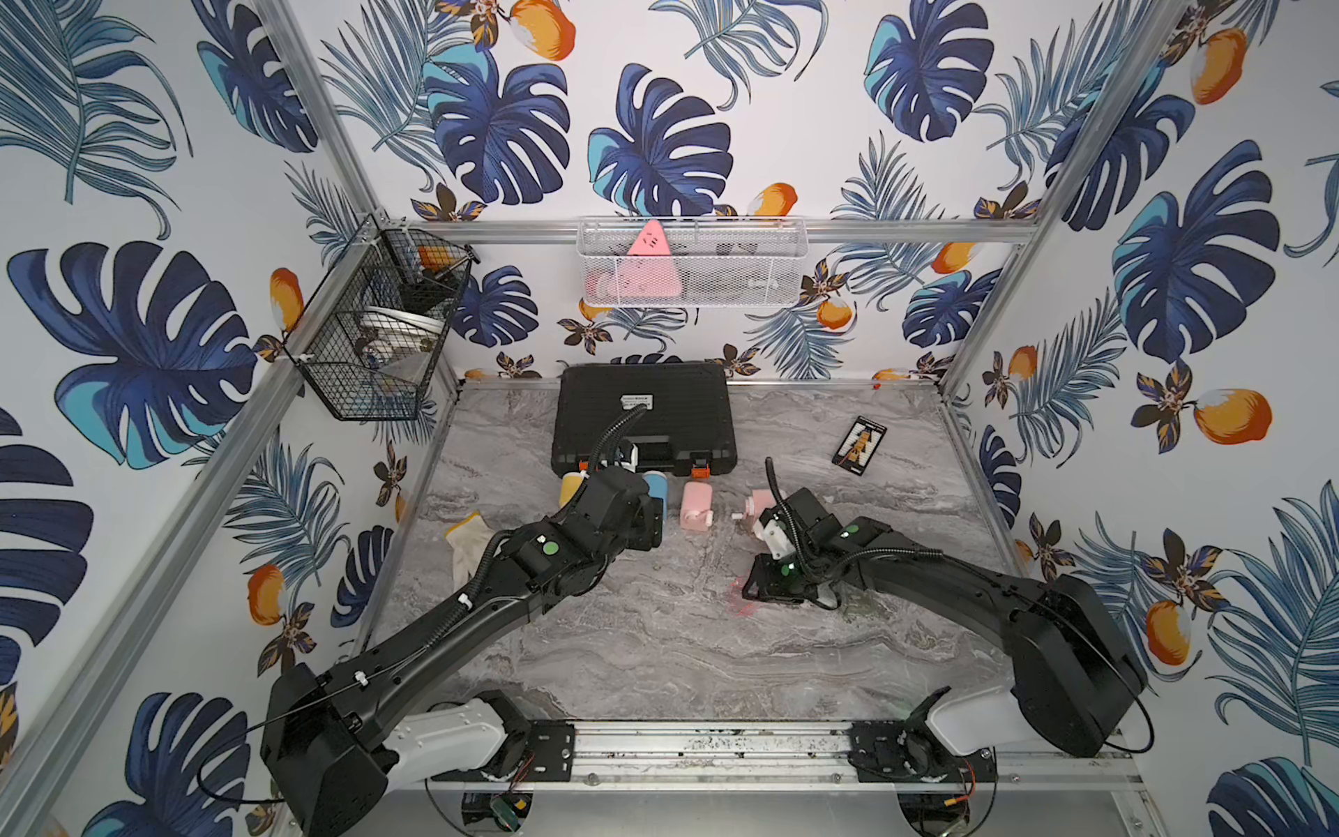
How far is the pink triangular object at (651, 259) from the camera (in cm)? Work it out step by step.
True span ≈ 13.2 cm
Edges: (651, 220), (651, 298)
Span in the image = 298 - 220 = 78 px
Focal length ≈ 520 px
Distance = focal length * true span / span in the image = 520 * 13.2 / 78 = 88.0 cm
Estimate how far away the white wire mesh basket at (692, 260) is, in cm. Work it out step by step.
True span ≈ 16.4 cm
Edges: (692, 216), (692, 305)
Span in the image = 305 - 216 = 89 px
Distance = focal length * true span / span in the image = 520 * 16.4 / 89 = 95.8 cm
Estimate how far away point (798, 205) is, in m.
0.932
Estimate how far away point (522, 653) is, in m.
0.857
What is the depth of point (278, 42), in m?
0.722
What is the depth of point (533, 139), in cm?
84.3
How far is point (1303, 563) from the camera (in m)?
0.546
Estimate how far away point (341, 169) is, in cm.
84.7
